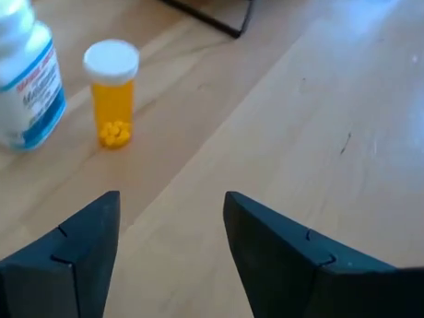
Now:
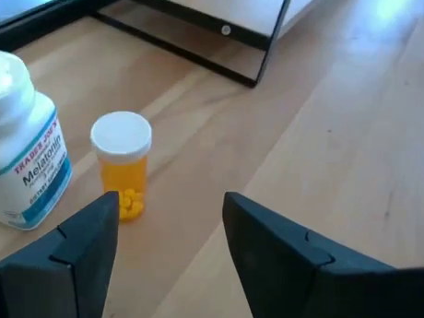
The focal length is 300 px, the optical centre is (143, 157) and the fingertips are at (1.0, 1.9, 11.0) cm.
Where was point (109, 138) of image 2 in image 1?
[100, 60]
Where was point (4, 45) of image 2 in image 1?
out of view
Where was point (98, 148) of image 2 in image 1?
[90, 69]
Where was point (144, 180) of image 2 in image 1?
[131, 111]
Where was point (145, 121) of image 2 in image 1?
[133, 48]
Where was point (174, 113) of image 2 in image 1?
[161, 59]
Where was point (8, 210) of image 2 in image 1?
[10, 130]
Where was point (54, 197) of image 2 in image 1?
[50, 124]
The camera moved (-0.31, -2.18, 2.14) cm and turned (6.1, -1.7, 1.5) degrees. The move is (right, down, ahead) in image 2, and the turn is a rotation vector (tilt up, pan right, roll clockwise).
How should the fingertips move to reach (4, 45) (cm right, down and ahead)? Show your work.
In image 1: out of view, so can't triangulate
Depth by eye ~ 27.8 cm
Right of the camera ~ -13.0 cm
Down from the camera ~ -10.5 cm
From the fingertips = (right, down, depth) - fingertips = (-13.0, -10.5, 27.8) - (1.0, 1.9, 11.0) = (-14.0, -12.4, 16.8) cm
Is that point where the fingertips would close? no
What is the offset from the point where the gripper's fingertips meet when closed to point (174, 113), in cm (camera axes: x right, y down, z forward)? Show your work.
In image 1: (161, 59)
Lens distortion: small, but the point shifts too little to triangulate reliably
Depth by eye ~ 23.5 cm
Right of the camera = (x - centre x) * depth / focal length = (174 - 143) * 23.5 / 300 = 2.4 cm
Down from the camera = (y - centre y) * depth / focal length = (113 - 157) * 23.5 / 300 = -3.4 cm
From the fingertips = (right, down, depth) - fingertips = (2.4, -3.4, 23.5) - (1.0, 1.9, 11.0) = (1.4, -5.3, 12.5) cm
Is that point where the fingertips would close? no
